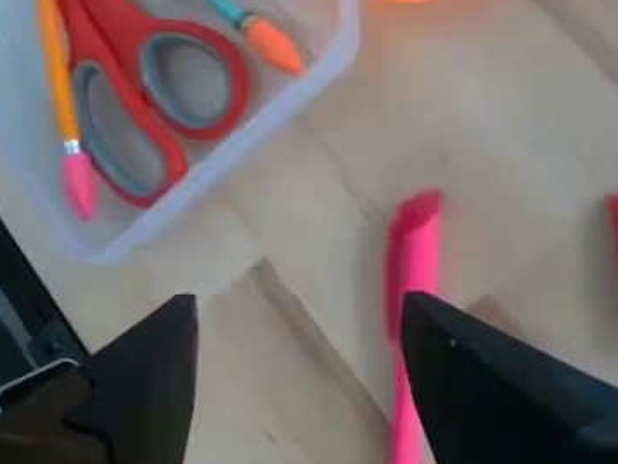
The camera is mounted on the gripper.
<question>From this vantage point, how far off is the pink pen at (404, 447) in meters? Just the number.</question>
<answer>0.206</answer>
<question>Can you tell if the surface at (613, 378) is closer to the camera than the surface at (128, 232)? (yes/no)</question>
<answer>Yes</answer>
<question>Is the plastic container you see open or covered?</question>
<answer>The plastic container is open, with its contents showing.</answer>
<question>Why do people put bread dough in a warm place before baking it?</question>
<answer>Warmth helps the yeast make gas, so the dough rises.</answer>
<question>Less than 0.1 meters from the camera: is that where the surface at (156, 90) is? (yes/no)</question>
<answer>No</answer>
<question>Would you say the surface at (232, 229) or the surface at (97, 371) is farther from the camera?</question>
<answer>surface at (232, 229)</answer>
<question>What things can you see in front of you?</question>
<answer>I can see a clear plastic container holding red-handled scissors and two pencils with eraser caps, a bright pink pen-like object on a wooden surface, and my dark gripper fingers.</answer>
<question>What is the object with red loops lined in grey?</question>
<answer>A pair of scissors</answer>
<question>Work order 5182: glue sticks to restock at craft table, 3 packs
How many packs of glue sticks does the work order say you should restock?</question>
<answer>The work order says to restock 3 packs of glue sticks.</answer>
